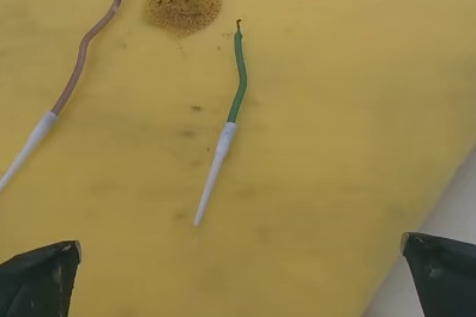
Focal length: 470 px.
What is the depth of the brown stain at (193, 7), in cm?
22.9
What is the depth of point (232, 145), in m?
0.191
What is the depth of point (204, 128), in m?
0.196
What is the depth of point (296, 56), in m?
0.212
